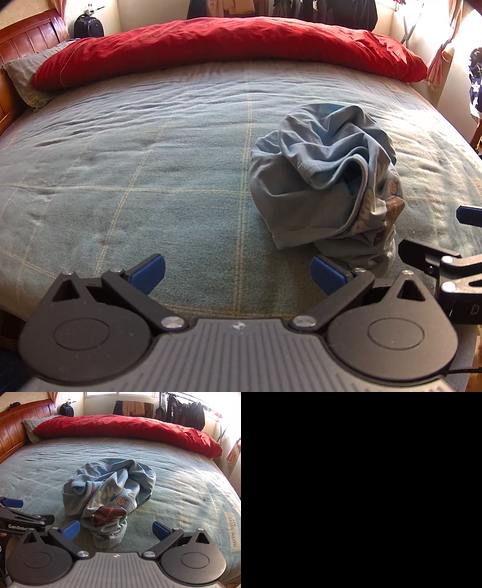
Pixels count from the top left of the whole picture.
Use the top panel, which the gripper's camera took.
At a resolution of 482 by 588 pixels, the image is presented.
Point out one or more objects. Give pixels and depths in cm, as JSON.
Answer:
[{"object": "bed", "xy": [120, 168], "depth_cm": 32.1}, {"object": "crumpled blue shirt", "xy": [325, 187], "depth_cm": 19.3}]

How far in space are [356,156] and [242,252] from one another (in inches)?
5.78

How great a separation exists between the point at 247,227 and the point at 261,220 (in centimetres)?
1.8

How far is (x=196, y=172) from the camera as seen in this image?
12.28 inches

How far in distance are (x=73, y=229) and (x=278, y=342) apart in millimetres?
308

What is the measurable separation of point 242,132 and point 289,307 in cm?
27.9

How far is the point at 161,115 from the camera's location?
1.419 ft

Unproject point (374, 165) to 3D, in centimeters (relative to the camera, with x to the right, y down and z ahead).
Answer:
(12.5, -3.5, 17.8)

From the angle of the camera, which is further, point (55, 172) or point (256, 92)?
point (256, 92)

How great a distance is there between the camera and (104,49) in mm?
635

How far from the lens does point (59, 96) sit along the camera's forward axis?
2.220 feet

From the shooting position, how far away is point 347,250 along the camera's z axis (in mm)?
197

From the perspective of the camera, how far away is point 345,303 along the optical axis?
0.217 ft

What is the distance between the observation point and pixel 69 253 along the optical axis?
8.89 inches

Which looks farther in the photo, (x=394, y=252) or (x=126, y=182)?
(x=126, y=182)

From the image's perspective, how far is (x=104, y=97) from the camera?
55.3 centimetres

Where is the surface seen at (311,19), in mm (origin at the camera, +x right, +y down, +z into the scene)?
(499, -1266, 1094)

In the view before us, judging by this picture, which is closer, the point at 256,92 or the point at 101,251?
the point at 101,251
